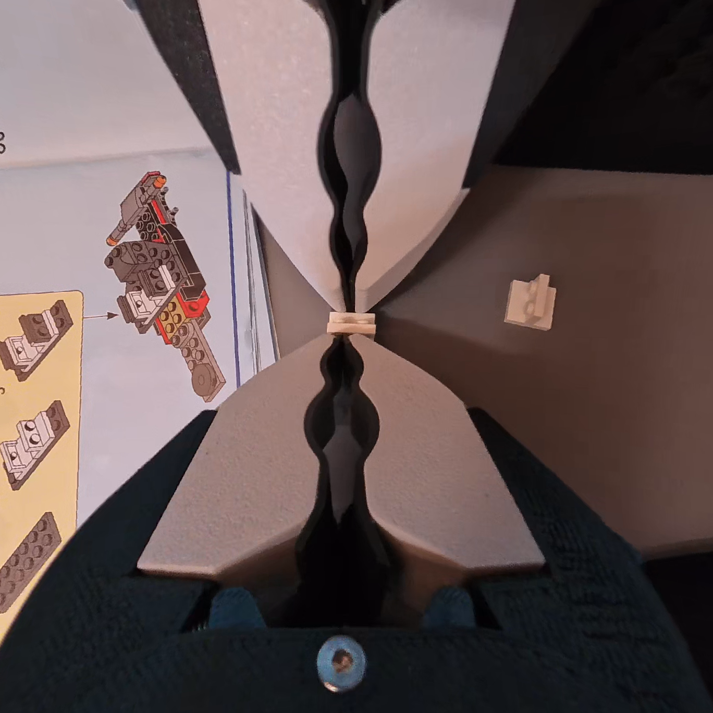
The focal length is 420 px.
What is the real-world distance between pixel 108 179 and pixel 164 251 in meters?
0.040

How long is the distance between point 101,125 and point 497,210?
0.162m

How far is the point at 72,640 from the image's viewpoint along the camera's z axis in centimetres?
5.2

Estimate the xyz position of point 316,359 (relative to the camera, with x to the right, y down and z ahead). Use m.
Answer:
(-0.011, 0.001, 0.114)

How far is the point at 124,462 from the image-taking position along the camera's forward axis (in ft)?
0.458

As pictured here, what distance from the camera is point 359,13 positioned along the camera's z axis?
11.1 centimetres

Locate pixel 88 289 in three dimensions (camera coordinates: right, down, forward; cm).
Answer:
(-10.0, -2.4, 15.5)

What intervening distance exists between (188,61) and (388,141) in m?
0.047

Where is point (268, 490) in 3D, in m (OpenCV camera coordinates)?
(-0.016, 0.025, 0.075)

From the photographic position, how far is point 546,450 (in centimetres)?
14.5

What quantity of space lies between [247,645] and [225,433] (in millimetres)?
45

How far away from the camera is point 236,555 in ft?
0.208

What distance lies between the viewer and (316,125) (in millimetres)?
101

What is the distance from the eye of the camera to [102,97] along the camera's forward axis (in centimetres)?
17.6

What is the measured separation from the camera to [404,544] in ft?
0.215

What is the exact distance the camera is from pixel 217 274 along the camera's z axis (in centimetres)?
15.7
